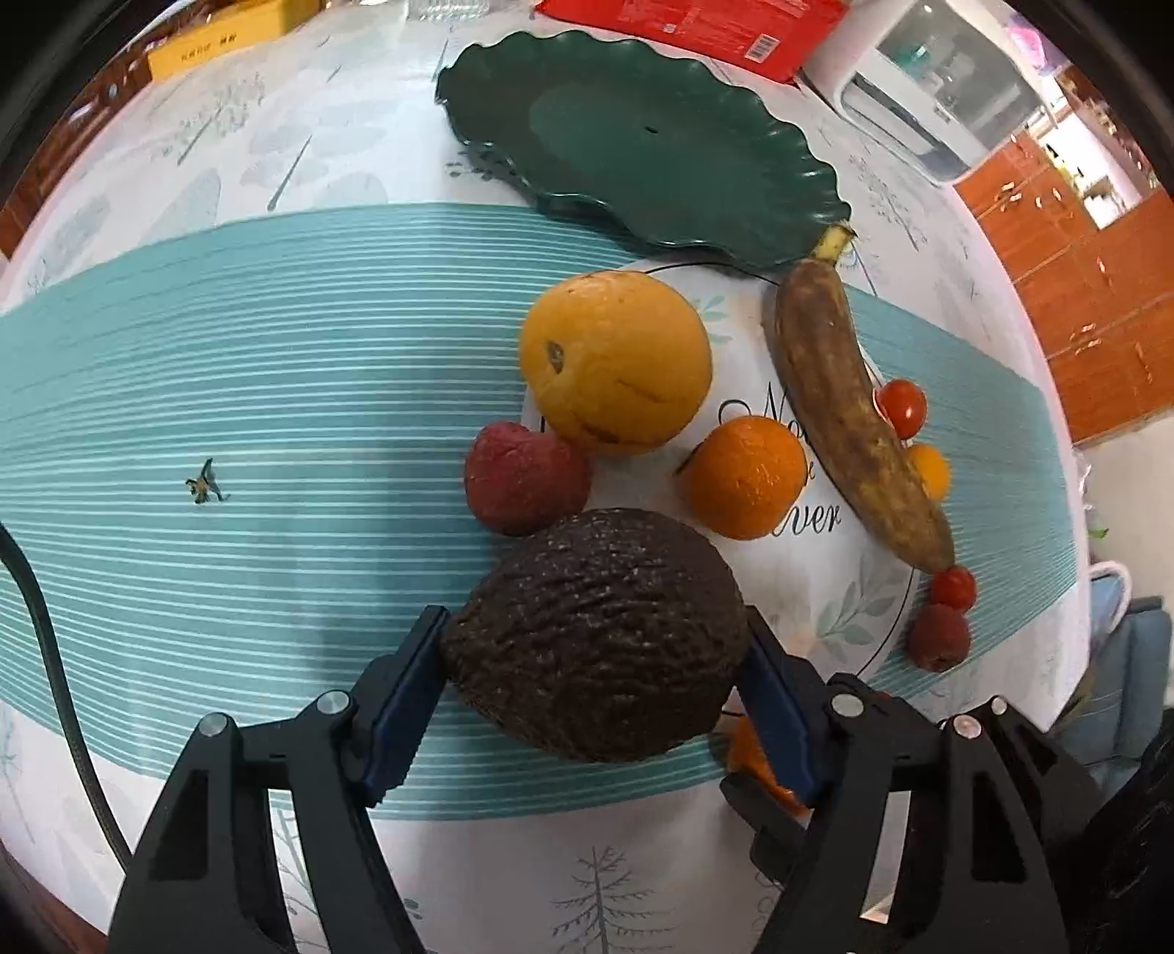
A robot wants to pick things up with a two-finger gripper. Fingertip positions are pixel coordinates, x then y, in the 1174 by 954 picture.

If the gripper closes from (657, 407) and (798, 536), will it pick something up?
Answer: Yes

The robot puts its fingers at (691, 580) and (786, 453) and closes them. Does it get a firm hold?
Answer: Yes

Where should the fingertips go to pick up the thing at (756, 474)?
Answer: [[690, 410], [758, 570]]

